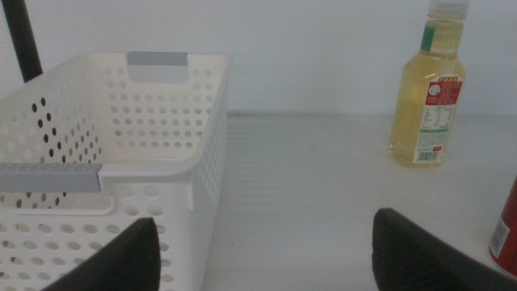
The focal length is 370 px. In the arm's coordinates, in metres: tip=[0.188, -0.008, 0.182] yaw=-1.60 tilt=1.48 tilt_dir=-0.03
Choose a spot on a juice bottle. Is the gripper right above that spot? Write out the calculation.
Juice bottle: pixel (427, 89)
Where the gripper would land: below the picture
Offset right in the picture ≈ 0.196 m
Offset up in the picture ≈ 0.320 m
Picture right, in the arm's axes = (cos(yaw), sin(yaw)) = (cos(-1.60), sin(-1.60)) = (-0.029, -1.000)
Picture up, in the arm's axes = (-sin(yaw), cos(yaw)) = (1.000, -0.029)
Move = offset right × picture right + offset up × picture up = 0.196 × (-0.029, -1.000) + 0.320 × (1.000, -0.029) = (0.314, -0.205) m
New position = tip + move = (0.188, -0.008) + (0.314, -0.205) = (0.502, -0.213) m
Length of the move = √(0.314² + (-0.205)²) = 0.375 m
Lined up (within 0.02 m)? 0.375 ≥ 0.02, so no
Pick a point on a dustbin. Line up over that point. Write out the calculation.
Dustbin: pixel (121, 153)
Where the gripper would land: below the picture
Offset right in the picture ≈ -0.180 m
Offset up in the picture ≈ 0.334 m
Picture right, in the arm's axes = (cos(yaw), sin(yaw)) = (cos(-1.60), sin(-1.60)) = (-0.029, -1.000)
Picture up, in the arm's axes = (-sin(yaw), cos(yaw)) = (1.000, -0.029)
Move = offset right × picture right + offset up × picture up = -0.180 × (-0.029, -1.000) + 0.334 × (1.000, -0.029) = (0.339, 0.170) m
New position = tip + move = (0.188, -0.008) + (0.339, 0.170) = (0.527, 0.162) m
Length of the move = √(0.339² + 0.170²) = 0.379 m
Lined up already (within 0.02 m)? 0.379 ≥ 0.02, so no
